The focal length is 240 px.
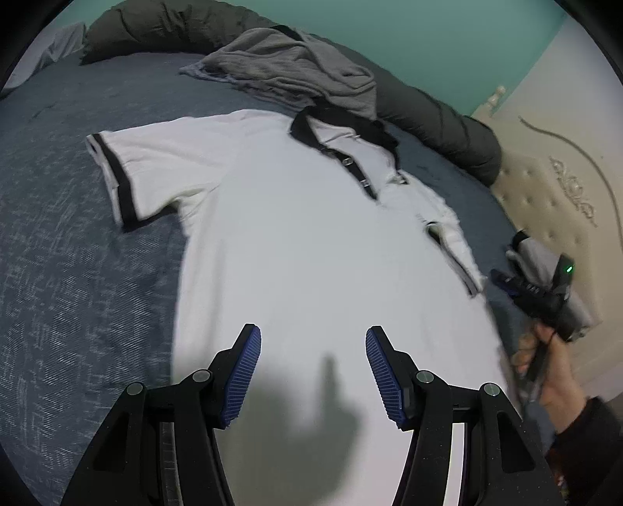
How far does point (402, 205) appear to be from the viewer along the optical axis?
1.011 feet

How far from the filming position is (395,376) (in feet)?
0.256

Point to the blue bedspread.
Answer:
(70, 273)

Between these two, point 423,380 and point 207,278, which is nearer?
point 423,380

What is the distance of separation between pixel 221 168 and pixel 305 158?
11.0 centimetres

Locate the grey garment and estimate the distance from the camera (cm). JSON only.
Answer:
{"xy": [288, 66], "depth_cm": 36.0}

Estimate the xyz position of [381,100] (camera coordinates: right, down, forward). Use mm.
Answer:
(233, -550, 628)

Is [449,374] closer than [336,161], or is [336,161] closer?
[449,374]

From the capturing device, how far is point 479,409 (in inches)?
2.15

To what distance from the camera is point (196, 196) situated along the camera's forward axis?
0.549 feet

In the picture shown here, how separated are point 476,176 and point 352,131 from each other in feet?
2.626

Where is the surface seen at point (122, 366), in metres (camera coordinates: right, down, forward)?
(-0.102, 0.054, 0.090)

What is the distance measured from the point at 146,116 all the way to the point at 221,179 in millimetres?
162

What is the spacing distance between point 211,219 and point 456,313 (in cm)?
26.7

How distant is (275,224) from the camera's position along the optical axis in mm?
189

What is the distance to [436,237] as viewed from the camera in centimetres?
31.0

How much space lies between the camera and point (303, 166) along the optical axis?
0.829 ft

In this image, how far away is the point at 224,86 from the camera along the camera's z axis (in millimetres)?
310

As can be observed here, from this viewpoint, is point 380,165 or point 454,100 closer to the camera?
point 380,165
